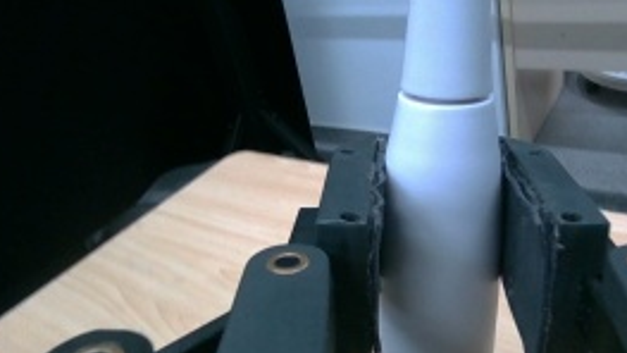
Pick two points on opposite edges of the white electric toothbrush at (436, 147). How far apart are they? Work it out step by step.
True size ≈ 1.9 cm
Opposite edges: (387, 146), (497, 150)
Apparent size = sqrt((497 - 387)^2 + (150 - 146)^2) = 110 px
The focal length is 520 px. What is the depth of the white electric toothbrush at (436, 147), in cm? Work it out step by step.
Distance from the camera = focal length * true size / apparent size = 520 * 1.9 / 110 = 9.0 cm
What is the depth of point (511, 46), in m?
1.412
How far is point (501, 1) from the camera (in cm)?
135.3
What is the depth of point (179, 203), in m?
0.588
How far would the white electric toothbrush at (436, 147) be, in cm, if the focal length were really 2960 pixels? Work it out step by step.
Distance from the camera = focal length * true size / apparent size = 2960 * 1.9 / 110 = 51.1 cm
